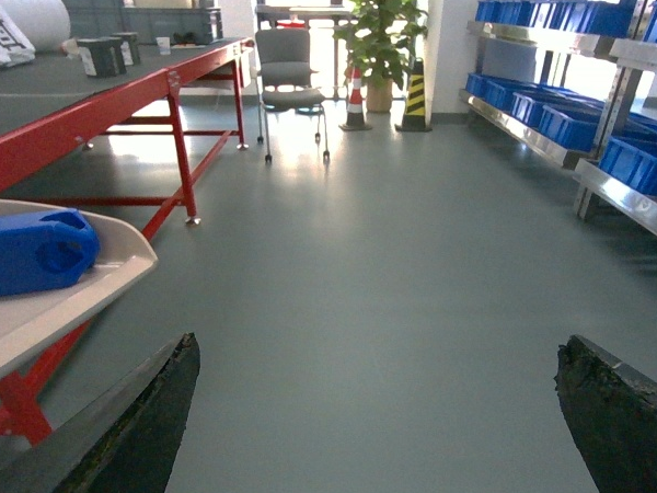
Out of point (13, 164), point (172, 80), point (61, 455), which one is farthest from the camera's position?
point (172, 80)

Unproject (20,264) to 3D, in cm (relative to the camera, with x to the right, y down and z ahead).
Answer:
(-19.7, 1.2, 28.2)

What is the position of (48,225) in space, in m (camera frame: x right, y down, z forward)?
(-0.182, -0.014, 0.286)

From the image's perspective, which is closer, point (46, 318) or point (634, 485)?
point (634, 485)

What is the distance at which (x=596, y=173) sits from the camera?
211.9 centimetres

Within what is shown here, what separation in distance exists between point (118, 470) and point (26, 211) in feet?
1.056

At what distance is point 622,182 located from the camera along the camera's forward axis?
1956 mm

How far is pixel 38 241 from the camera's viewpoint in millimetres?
282

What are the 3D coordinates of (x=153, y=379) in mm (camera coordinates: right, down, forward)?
(-32, 24, 80)

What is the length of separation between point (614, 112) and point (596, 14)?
0.486m

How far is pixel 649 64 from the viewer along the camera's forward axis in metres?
1.744

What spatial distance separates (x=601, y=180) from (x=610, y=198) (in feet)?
0.407

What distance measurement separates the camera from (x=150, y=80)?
1778 mm

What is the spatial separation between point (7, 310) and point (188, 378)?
0.249 metres

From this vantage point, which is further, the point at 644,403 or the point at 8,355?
the point at 8,355

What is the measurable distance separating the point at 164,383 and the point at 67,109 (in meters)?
1.454

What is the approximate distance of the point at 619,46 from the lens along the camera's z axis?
76.28 inches

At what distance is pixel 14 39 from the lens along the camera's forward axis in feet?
6.512

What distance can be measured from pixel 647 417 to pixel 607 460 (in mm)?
14

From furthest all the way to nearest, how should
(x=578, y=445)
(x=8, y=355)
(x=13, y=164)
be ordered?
(x=13, y=164) → (x=8, y=355) → (x=578, y=445)

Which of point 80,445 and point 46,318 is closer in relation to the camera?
point 80,445

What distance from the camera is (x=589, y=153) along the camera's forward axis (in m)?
2.350

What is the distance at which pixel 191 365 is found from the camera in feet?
0.310
